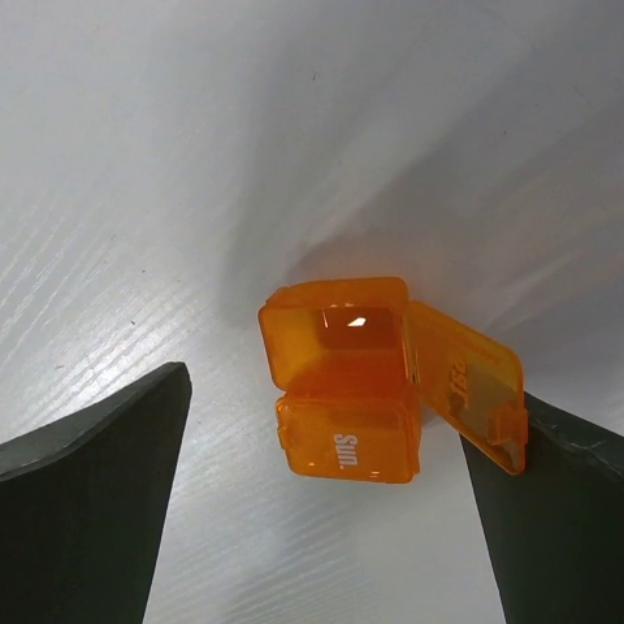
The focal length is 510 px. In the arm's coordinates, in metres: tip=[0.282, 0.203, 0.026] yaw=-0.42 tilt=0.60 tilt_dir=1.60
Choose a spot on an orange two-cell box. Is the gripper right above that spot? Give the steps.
Orange two-cell box: pixel (362, 354)
Going straight down, the gripper lands at: (319, 372)
Error right in the image ≈ 0.014 m
Error up in the image ≈ 0.011 m
Image right, in the arm's axes = (cos(yaw), sin(yaw)) = (cos(-0.42), sin(-0.42)) = (0.913, -0.408)
Image up, in the arm's axes = (-sin(yaw), cos(yaw)) = (0.408, 0.913)
Move = error right × image right + error up × image up = 0.014 × (0.913, -0.408) + 0.011 × (0.408, 0.913) = (0.017, 0.004) m
Goal = tip + move = (0.282, 0.203) + (0.017, 0.004) = (0.299, 0.207) m
Length of the move = √(0.017² + 0.004²) = 0.017 m
Lined up (within 0.02 m)? 0.017 < 0.02, so yes
